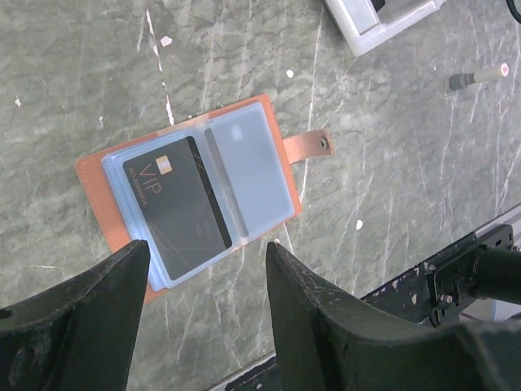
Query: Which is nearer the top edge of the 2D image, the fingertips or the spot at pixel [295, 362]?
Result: The fingertips.
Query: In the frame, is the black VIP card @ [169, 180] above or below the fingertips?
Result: Above.
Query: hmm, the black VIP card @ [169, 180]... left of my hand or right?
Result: Left.
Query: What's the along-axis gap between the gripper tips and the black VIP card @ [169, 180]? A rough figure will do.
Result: About 3 inches.
